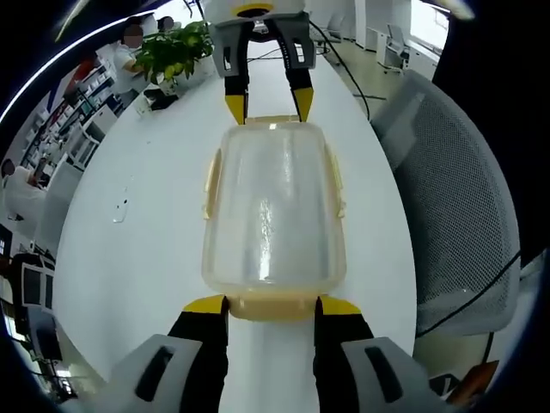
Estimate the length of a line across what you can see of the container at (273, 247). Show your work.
Actual size: about 10.9 cm
Edges: (207, 219), (342, 216)
Size in the image = sqrt((342 - 207)^2 + (219 - 216)^2) = 135 px
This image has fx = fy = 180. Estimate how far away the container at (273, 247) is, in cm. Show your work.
Depth = focal length * actual size / size in the image = 180 * 10.9 / 135 = 14.5 cm
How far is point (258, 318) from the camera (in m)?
0.108
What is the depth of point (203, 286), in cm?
23.7
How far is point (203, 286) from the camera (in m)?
0.238
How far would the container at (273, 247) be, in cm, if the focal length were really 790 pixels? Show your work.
Depth = focal length * actual size / size in the image = 790 * 10.9 / 135 = 63.8 cm
